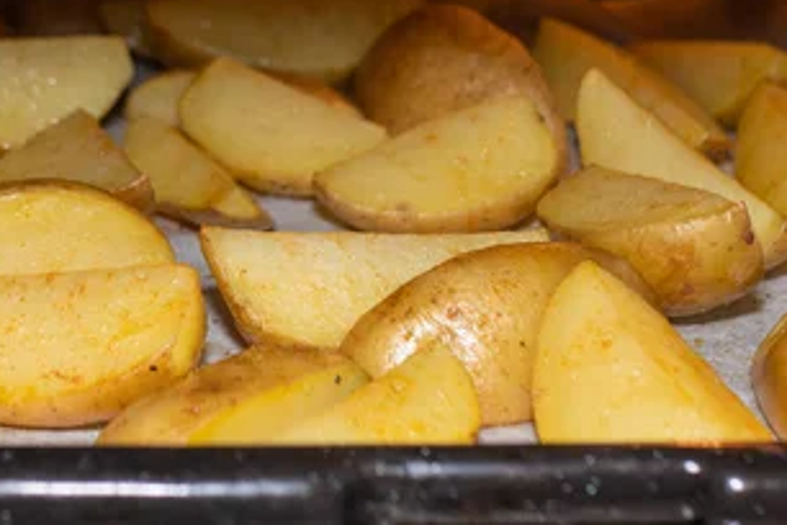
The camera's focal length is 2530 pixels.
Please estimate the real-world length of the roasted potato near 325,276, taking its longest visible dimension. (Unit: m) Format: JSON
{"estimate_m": 0.074}
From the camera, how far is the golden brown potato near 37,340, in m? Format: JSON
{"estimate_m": 0.523}
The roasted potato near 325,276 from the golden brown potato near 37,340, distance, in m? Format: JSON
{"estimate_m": 0.074}
